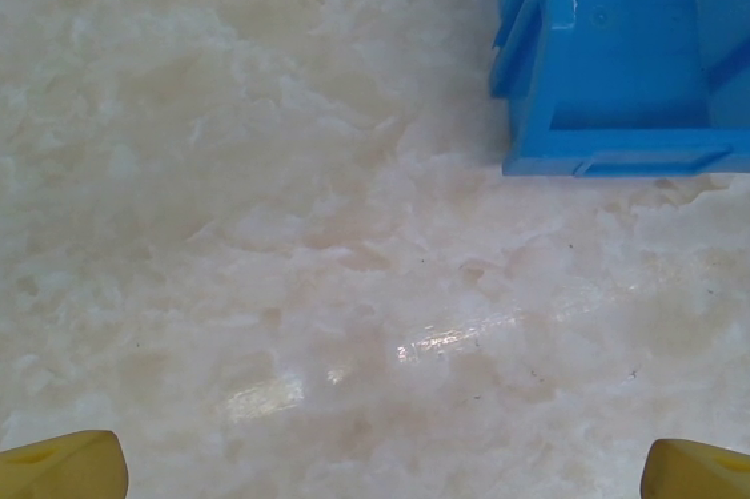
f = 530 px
You point straight at the bin at [629, 68] after moving 0.158 metres right and 0.043 metres up.
Along the gripper's pointing direction, the bin at [629, 68] lies ahead of the fingertips by 0.290 metres.
